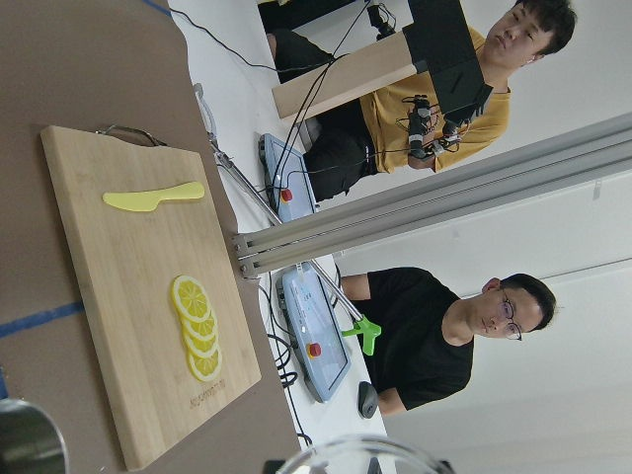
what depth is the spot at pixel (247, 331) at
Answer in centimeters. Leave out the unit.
63.0
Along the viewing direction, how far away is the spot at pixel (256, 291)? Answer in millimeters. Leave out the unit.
699
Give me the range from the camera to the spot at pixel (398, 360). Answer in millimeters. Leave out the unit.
1542
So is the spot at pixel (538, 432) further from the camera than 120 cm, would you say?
Yes
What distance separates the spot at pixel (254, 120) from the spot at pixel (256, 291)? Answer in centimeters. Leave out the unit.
58.5
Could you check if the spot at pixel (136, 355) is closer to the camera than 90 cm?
Yes
